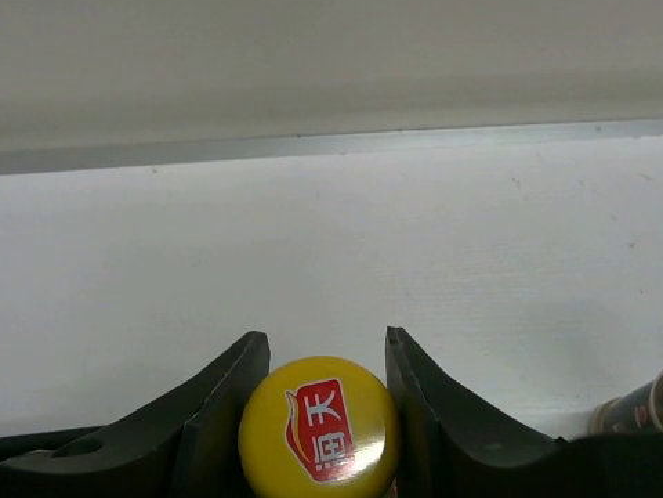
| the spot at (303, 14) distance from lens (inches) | 13 |
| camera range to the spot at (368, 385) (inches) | 4 |
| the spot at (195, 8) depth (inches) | 13 |
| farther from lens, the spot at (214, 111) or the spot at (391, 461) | spot at (214, 111) |
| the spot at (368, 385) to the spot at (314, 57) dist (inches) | 11 |
